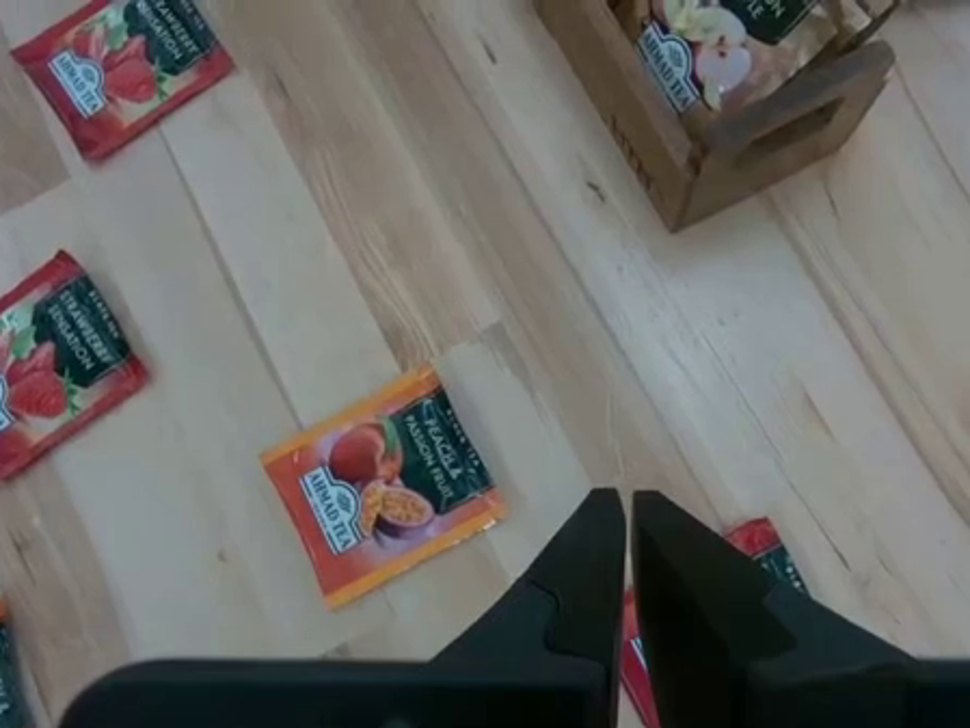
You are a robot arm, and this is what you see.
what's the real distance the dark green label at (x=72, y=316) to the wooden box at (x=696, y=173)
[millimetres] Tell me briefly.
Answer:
Best guess: 249 mm.
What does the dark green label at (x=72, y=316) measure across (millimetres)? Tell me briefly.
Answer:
Looks like 25 mm.
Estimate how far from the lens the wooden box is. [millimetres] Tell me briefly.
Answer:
Roughly 234 mm from the viewpoint.
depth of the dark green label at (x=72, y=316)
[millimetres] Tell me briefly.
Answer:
Its depth is about 279 mm.
